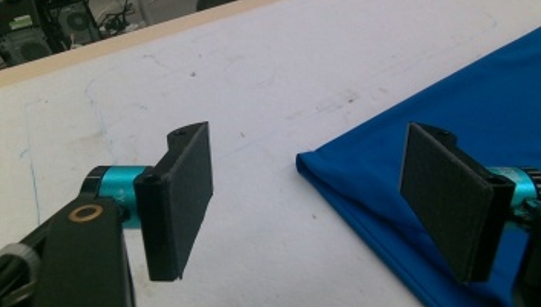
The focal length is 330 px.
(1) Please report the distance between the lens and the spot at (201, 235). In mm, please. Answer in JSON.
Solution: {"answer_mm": 201}
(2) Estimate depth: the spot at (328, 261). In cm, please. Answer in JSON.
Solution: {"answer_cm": 18.4}
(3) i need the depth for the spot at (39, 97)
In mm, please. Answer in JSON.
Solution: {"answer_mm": 312}
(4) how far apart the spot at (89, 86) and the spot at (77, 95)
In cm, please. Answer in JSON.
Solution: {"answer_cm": 1.5}
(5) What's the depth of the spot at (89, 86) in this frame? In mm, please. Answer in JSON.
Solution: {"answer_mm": 318}
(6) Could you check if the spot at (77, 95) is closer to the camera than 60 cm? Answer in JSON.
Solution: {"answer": true}
